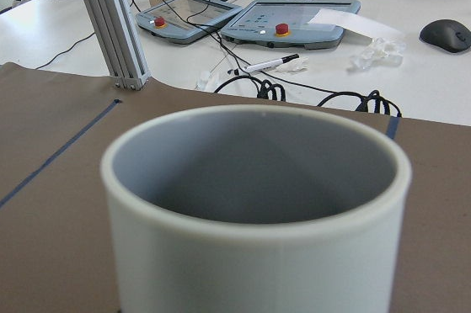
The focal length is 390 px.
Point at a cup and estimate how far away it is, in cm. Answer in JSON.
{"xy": [248, 208], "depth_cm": 15.0}
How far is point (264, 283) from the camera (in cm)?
8.3
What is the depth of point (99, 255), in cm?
38.8
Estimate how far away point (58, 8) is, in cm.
155.3
